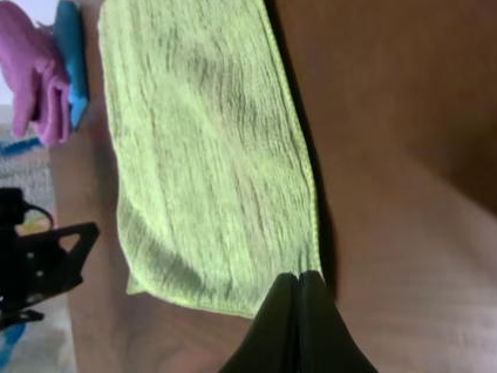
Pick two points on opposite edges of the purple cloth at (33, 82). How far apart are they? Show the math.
Real size ≈ 19.9 cm
Endpoints: (14, 3), (49, 144)
Size in pixels = √((49 − 14)² + (144 − 3)²) = 145 px
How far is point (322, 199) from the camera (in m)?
0.157
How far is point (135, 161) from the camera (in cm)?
34.6
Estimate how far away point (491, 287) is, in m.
0.105
